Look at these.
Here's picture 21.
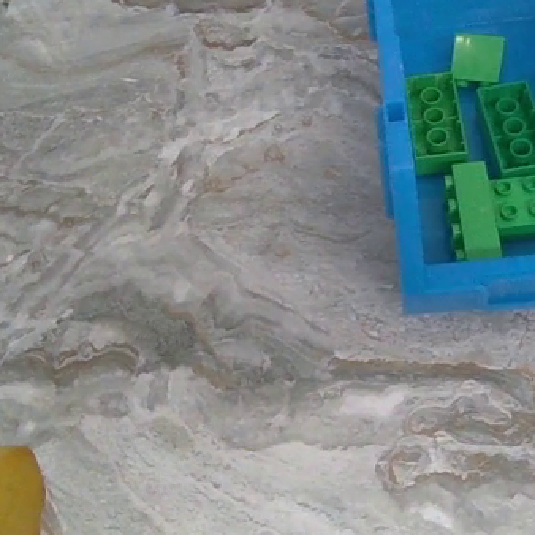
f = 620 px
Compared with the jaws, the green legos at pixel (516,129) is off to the right.
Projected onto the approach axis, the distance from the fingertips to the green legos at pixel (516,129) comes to 0.308 metres.
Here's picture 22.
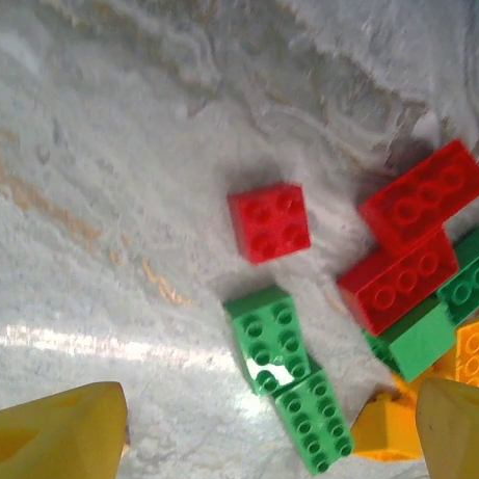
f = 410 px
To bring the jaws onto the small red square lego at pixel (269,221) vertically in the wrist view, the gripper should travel 0.004 metres up.
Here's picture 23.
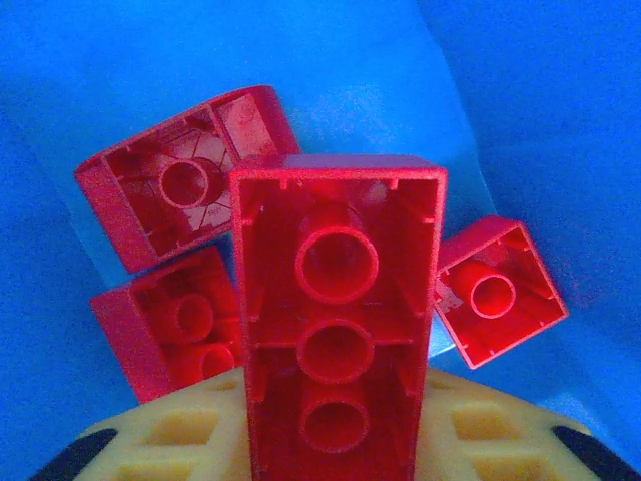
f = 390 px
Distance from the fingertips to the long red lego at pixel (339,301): 0.039 metres.
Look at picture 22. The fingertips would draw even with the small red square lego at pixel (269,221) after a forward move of 0.103 metres.
